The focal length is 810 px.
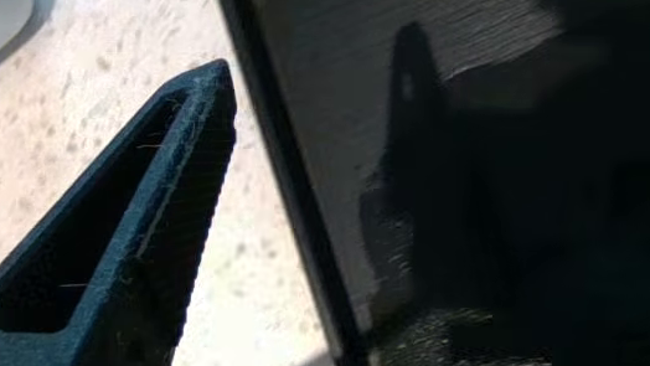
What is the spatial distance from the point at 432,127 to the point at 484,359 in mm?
69

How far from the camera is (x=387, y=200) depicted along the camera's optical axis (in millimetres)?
241

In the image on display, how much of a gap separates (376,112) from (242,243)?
0.060 metres

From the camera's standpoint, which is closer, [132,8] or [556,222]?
[556,222]

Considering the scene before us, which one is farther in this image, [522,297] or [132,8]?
[132,8]

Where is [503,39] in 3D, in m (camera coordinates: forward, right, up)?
(0.231, 0.052, 0.042)

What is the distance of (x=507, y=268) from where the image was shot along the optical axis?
0.230m

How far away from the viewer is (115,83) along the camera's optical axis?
277mm

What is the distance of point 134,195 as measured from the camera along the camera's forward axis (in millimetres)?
101

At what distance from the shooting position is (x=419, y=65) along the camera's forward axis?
239mm

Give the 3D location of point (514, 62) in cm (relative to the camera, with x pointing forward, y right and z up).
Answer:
(23.0, 5.5, 3.5)

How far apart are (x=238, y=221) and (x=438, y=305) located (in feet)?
0.225

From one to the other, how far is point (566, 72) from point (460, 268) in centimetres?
6.5

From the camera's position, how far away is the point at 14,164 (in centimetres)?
28.9

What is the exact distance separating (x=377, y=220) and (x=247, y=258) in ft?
0.146

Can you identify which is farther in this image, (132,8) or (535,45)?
(132,8)

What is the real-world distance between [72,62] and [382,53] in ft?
0.356

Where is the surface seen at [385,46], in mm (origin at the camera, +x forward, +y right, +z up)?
(243, 18, 41)

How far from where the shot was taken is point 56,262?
95mm

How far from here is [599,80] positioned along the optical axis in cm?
22.1

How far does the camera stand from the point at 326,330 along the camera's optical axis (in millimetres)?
238
